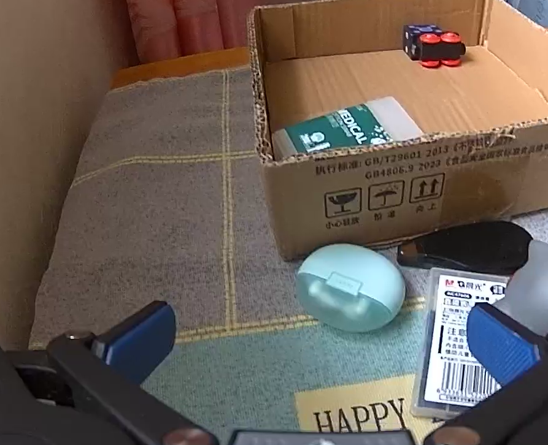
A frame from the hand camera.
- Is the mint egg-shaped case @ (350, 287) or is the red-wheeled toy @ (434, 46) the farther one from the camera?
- The red-wheeled toy
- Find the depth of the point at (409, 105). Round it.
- Approximately 0.35 metres
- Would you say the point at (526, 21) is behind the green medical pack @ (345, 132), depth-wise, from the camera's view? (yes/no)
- Yes
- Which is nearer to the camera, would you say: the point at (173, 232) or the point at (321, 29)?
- The point at (173, 232)
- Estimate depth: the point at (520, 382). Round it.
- Approximately 0.07 metres
